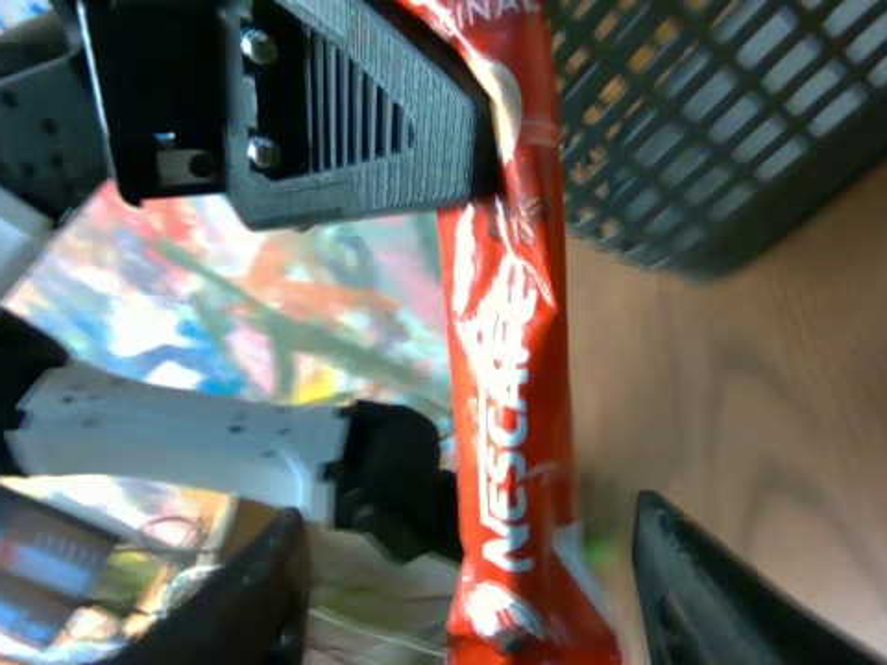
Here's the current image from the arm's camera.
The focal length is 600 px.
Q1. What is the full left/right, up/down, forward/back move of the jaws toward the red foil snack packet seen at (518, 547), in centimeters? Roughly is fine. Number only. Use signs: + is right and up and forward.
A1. [+1, +0, +0]

